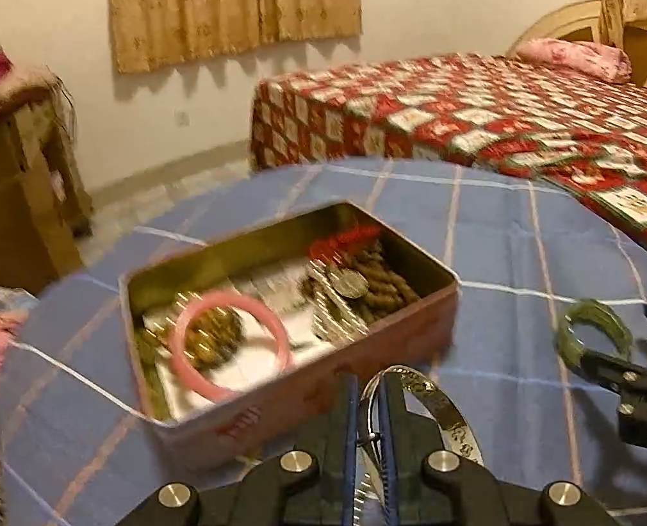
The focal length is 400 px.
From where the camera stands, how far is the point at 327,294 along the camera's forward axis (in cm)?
28.8

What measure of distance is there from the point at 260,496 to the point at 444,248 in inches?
12.58

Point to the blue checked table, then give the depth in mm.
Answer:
(501, 250), 339 mm

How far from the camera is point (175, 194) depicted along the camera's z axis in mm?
2072

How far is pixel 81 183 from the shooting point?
1862mm

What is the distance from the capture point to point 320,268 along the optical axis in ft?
1.004

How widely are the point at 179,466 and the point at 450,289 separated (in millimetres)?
194

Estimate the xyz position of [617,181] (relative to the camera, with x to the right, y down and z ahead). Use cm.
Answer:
(42.0, -12.5, 44.6)

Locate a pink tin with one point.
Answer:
[296,334]

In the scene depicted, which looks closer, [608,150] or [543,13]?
[608,150]

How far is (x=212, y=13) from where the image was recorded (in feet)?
5.902

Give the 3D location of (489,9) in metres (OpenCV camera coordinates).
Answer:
(1.158, -1.896, 2.285)

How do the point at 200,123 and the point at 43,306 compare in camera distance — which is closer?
the point at 43,306

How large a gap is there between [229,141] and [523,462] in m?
2.436

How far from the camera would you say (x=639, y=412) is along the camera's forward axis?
0.132 m

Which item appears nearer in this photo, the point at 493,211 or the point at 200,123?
the point at 493,211

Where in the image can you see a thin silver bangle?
[440,410]

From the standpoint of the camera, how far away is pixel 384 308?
0.271 m

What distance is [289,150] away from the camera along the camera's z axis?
1.334 metres

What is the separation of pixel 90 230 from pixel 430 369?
6.771 ft
